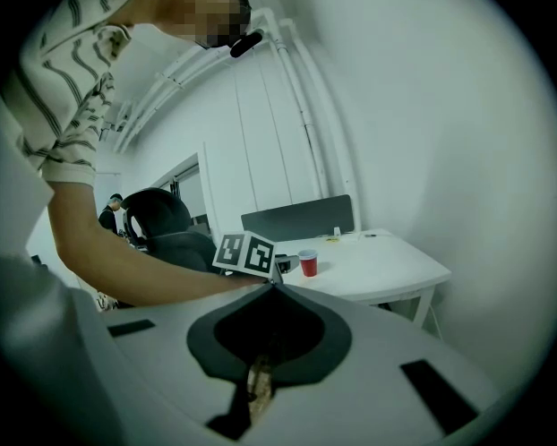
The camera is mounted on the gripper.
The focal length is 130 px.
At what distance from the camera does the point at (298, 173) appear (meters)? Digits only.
0.986
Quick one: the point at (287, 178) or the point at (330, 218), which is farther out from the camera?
point at (287, 178)
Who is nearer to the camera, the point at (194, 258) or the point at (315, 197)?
point at (194, 258)
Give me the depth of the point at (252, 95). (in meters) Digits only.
0.957
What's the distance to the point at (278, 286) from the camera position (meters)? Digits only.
0.100
